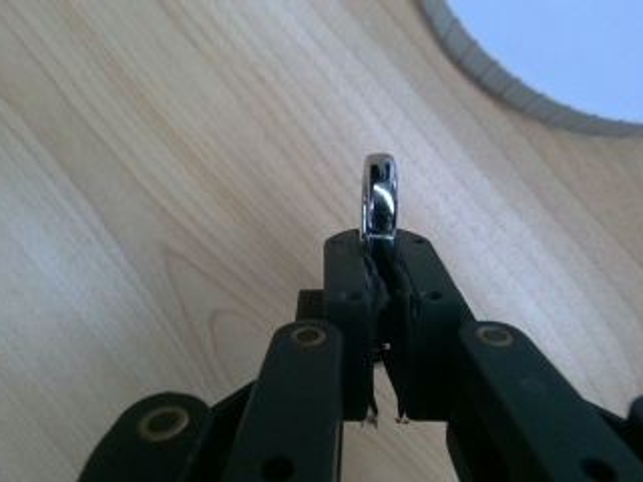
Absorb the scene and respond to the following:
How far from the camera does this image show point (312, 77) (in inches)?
6.50

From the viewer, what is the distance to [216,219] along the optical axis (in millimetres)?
163

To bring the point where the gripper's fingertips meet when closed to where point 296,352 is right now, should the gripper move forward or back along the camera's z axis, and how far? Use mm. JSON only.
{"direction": "back", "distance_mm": 43}

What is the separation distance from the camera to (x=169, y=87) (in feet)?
0.541

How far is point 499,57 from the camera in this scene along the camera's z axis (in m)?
0.151

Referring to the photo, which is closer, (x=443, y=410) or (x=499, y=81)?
(x=443, y=410)

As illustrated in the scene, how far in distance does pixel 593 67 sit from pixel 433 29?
0.195 feet

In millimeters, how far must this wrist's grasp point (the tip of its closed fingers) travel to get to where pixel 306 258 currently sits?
54

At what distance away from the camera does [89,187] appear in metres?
0.164

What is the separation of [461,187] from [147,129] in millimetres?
120

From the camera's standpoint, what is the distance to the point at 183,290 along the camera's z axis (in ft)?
0.534

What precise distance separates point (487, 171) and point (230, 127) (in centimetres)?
9.9

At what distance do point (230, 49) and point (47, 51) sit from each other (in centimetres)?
6.8

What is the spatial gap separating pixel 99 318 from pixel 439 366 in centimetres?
13.3

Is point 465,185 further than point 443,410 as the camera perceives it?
Yes

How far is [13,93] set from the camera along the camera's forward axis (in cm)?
16.5

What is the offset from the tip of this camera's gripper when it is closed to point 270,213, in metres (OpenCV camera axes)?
(-0.032, -0.017, 0.052)

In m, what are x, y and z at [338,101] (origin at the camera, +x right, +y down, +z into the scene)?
(0.007, -0.053, 0.165)

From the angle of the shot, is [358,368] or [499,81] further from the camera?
[499,81]

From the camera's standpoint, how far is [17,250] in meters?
0.163

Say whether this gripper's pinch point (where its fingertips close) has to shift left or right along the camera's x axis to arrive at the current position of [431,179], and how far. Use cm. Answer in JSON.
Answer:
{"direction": "right", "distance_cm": 2.9}

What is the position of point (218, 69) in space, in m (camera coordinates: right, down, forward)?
(-0.039, -0.065, 0.165)

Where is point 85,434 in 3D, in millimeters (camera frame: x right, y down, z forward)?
(-86, 71, 161)

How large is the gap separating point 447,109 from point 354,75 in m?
0.038

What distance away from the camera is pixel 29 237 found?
0.163m
